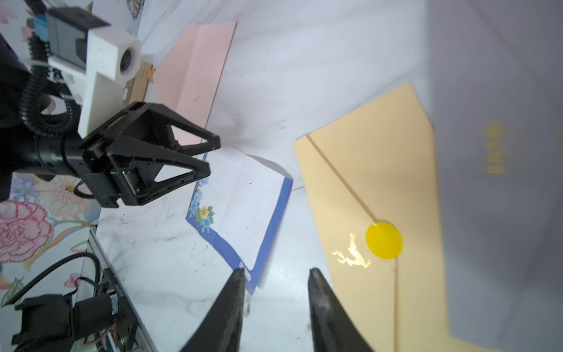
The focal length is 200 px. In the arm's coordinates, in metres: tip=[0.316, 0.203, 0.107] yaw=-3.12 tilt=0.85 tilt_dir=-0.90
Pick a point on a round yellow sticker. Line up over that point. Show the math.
Round yellow sticker: at (383, 240)
Where the gripper would land: (339, 248)
Gap right in the picture ≈ 0.036 m
Gap up in the picture ≈ 0.009 m
Picture right, in the arm's axes = (cos(yaw), sin(yaw)) = (cos(-3.12), sin(-3.12)) = (-1.000, -0.022)
Picture up, in the arm's axes = (-sin(yaw), cos(yaw)) = (0.022, -1.000)
Move = gap right × picture right + gap up × picture up = 0.036 × (-1.000, -0.022) + 0.009 × (0.022, -1.000) = (-0.036, -0.010) m
New position = tip + move = (0.316, 0.203) + (-0.036, -0.010) = (0.280, 0.193) m
Length of the move = √((-0.036)² + (-0.010)²) = 0.037 m
Lined up before moving (within 0.02 m)? 0.037 ≥ 0.02, so no
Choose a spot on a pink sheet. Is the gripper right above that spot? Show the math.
Pink sheet: at (198, 82)
Where the gripper would land: (339, 248)
Gap right in the picture ≈ -0.225 m
Gap up in the picture ≈ 0.227 m
Picture right, in the arm's axes = (cos(yaw), sin(yaw)) = (cos(-3.12), sin(-3.12)) = (-1.000, -0.022)
Picture up, in the arm's axes = (-sin(yaw), cos(yaw)) = (0.022, -1.000)
Move = gap right × picture right + gap up × picture up = -0.225 × (-1.000, -0.022) + 0.227 × (0.022, -1.000) = (0.230, -0.222) m
New position = tip + move = (0.316, 0.203) + (0.230, -0.222) = (0.546, -0.019) m
Length of the move = √(0.230² + (-0.222)²) = 0.320 m
Lined up (within 0.02 m)? 0.320 ≥ 0.02, so no
